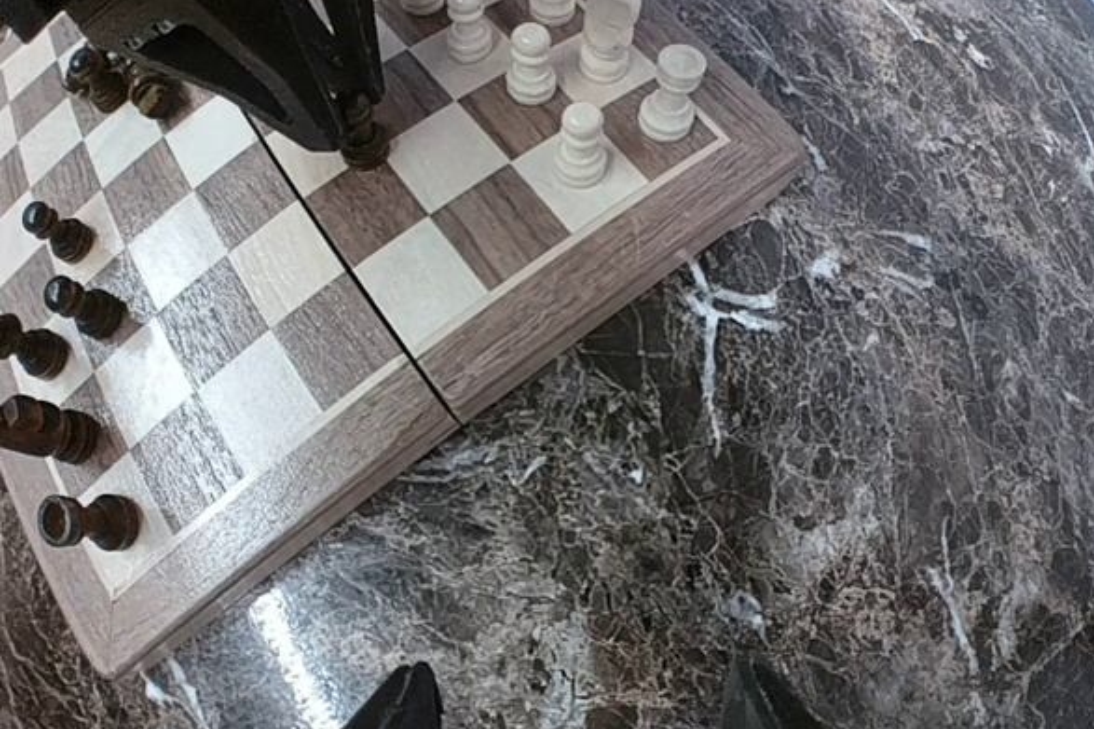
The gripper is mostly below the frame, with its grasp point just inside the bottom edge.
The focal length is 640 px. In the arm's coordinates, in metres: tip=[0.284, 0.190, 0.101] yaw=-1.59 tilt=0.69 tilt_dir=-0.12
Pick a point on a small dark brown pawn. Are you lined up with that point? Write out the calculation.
Small dark brown pawn: pixel (43, 353)
Going straight down, the gripper lands at: (555, 619)
Error right in the picture ≈ -0.167 m
Error up in the picture ≈ 0.071 m
Picture right, in the arm's axes = (cos(yaw), sin(yaw)) = (cos(-1.59), sin(-1.59)) = (-0.019, -1.000)
Picture up, in the arm's axes = (-sin(yaw), cos(yaw)) = (1.000, -0.019)
Move = error right × picture right + error up × picture up = -0.167 × (-0.019, -1.000) + 0.071 × (1.000, -0.019) = (0.074, 0.166) m
Goal = tip + move = (0.284, 0.190) + (0.074, 0.166) = (0.358, 0.356) m
Length of the move = √(0.074² + 0.166²) = 0.182 m
Lined up (within 0.02 m)? 0.182 ≥ 0.02, so no
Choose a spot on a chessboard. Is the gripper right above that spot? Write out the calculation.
Chessboard: pixel (328, 316)
Going straight down, the gripper lands at: (555, 619)
Error right in the picture ≈ -0.067 m
Error up in the picture ≈ 0.085 m
Picture right, in the arm's axes = (cos(yaw), sin(yaw)) = (cos(-1.59), sin(-1.59)) = (-0.019, -1.000)
Picture up, in the arm's axes = (-sin(yaw), cos(yaw)) = (1.000, -0.019)
Move = error right × picture right + error up × picture up = -0.067 × (-0.019, -1.000) + 0.085 × (1.000, -0.019) = (0.086, 0.065) m
Goal = tip + move = (0.284, 0.190) + (0.086, 0.065) = (0.370, 0.255) m
Length of the move = √(0.086² + 0.065²) = 0.108 m
Lined up (within 0.02 m)? 0.108 ≥ 0.02, so no
